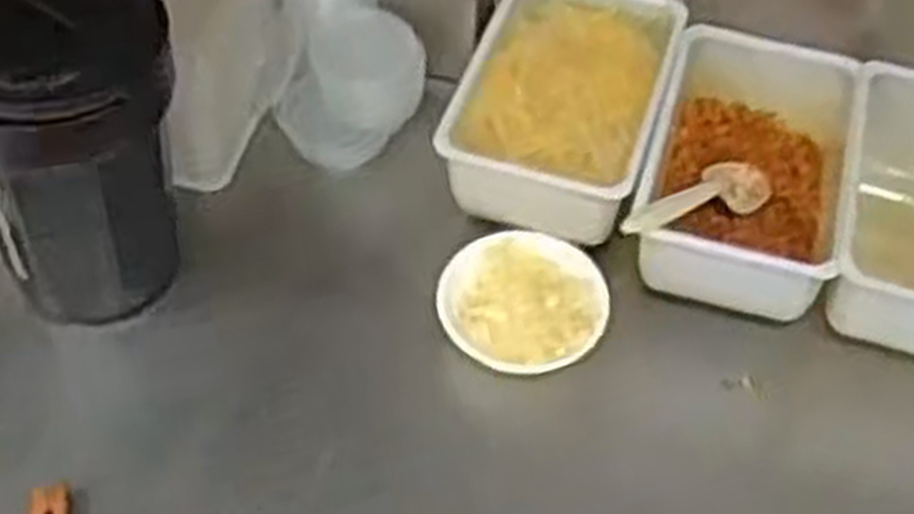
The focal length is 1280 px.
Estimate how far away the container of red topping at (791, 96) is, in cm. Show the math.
Endpoints: (782, 43), (720, 308)
True size ~ 12.6 cm
Size in pixels = sqrt((782 - 720)**2 + (308 - 43)**2) = 272 px
Depth = focal length * true size / size in pixels = 1280 * 12.6 / 272 = 59.3 cm
